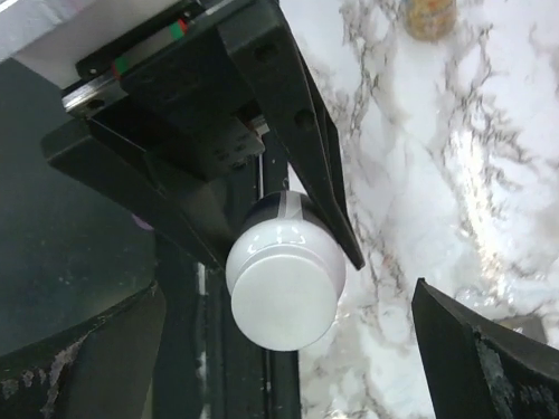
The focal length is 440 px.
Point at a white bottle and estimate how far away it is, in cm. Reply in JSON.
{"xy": [286, 263], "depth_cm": 15.4}
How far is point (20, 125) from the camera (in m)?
0.600
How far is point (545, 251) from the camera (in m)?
0.373
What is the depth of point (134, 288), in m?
0.485
